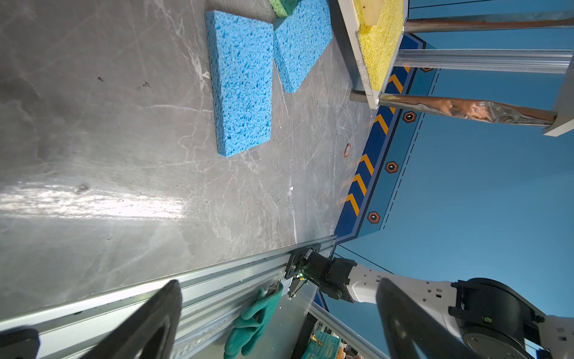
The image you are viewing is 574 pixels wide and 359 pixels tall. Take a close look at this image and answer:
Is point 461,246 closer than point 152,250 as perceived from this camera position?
No

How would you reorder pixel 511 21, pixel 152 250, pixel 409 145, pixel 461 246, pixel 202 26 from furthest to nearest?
pixel 409 145 → pixel 461 246 → pixel 511 21 → pixel 152 250 → pixel 202 26

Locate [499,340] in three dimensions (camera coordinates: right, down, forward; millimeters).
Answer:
(289, 201, 264)

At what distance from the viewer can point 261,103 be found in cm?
23.5

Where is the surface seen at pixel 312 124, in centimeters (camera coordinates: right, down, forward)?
(6.2, -9.1, 38.1)

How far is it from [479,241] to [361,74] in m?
0.665

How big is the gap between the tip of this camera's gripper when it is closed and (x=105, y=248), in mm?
156

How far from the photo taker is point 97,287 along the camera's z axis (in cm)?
16.6

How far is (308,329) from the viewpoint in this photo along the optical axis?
81.1cm

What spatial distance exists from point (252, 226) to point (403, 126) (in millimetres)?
751

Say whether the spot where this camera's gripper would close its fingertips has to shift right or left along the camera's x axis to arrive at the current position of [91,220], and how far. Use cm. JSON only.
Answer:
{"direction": "left", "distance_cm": 13.9}

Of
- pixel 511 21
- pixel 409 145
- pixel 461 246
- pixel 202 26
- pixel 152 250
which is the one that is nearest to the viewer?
pixel 202 26

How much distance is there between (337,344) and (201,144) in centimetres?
99.8

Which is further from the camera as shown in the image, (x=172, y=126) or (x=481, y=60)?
(x=481, y=60)

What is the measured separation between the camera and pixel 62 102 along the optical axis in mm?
120

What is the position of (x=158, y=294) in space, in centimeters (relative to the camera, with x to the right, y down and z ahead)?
(-4.8, 4.4, 8.0)

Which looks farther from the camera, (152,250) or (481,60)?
(481,60)

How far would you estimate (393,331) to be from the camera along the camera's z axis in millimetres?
84

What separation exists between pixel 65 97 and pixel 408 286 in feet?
1.652

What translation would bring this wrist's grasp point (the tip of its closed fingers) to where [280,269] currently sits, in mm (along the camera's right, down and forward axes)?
(2, 152, 369)

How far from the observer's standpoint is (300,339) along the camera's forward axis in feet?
2.651

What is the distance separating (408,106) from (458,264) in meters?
0.550

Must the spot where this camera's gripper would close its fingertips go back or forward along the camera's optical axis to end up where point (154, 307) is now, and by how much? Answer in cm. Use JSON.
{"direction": "back", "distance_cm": 2.0}

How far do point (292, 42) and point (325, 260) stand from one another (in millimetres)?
471

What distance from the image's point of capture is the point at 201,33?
17.2cm

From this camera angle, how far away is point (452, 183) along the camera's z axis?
68.7cm

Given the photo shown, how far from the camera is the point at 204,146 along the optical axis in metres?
0.208
